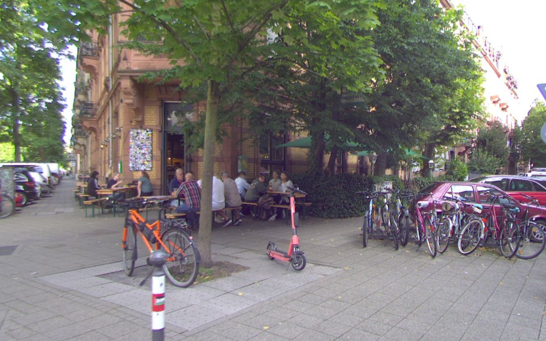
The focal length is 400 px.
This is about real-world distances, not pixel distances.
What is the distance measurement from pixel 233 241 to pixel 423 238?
369cm

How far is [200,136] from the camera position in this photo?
34.4 feet

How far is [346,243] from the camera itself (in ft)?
25.8

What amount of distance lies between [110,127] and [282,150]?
7478 millimetres

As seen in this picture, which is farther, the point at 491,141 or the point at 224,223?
the point at 491,141

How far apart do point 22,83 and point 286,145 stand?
1147 inches

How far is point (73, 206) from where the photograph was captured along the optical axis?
15.9 meters

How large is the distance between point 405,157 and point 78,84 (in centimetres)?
3070

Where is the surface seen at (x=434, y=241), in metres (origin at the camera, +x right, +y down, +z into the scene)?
(2.92, 1.24, 6.97)

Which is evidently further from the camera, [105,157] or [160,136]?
[105,157]

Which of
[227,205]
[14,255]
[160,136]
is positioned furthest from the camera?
[160,136]

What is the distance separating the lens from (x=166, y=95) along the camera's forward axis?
47.3 feet

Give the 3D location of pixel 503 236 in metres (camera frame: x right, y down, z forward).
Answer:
(4.47, 1.24, 7.35)

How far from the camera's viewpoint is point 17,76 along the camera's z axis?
2962 centimetres

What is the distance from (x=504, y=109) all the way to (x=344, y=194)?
5737 centimetres

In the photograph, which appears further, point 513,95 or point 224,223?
point 513,95

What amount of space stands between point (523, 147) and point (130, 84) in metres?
66.2

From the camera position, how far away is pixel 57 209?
14.7 meters

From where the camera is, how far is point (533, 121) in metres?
58.5

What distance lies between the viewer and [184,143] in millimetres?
12396

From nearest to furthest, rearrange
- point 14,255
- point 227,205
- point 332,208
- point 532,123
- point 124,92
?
point 14,255, point 227,205, point 332,208, point 124,92, point 532,123

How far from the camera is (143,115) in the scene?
14.4 m

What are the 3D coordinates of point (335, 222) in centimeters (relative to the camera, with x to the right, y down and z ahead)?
(172, 137, 1080)
